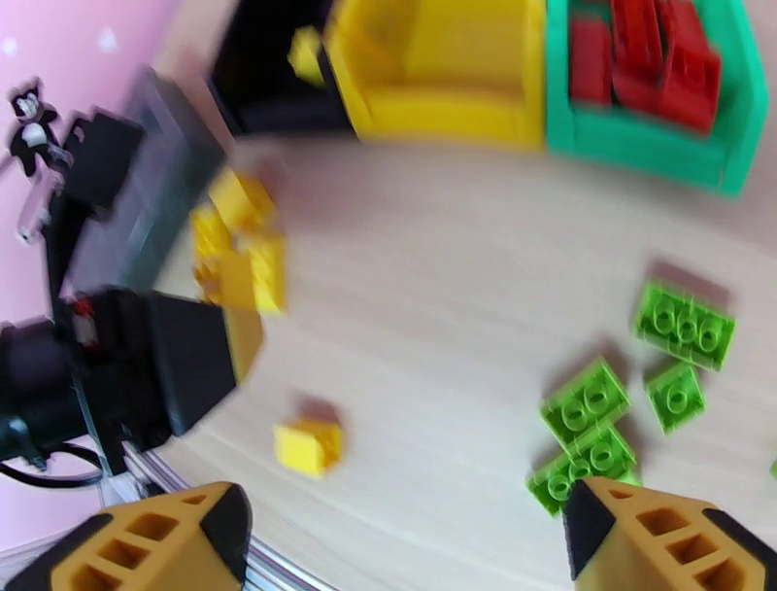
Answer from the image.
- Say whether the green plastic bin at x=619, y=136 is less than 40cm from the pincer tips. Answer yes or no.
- yes
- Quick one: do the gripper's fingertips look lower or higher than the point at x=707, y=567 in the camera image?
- In the camera image, the gripper's fingertips appear higher than the point at x=707, y=567.
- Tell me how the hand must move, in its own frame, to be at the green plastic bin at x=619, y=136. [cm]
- Using the gripper's own axes, the move from the fingertips to the green plastic bin at x=619, y=136 is 11cm right, 8cm up and 14cm forward.
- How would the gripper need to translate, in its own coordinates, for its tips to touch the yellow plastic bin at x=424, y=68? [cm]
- 1cm right, 12cm up and 25cm forward to reach the yellow plastic bin at x=424, y=68.
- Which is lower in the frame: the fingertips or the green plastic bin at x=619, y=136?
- In the frame, the fingertips appear lower than the green plastic bin at x=619, y=136.
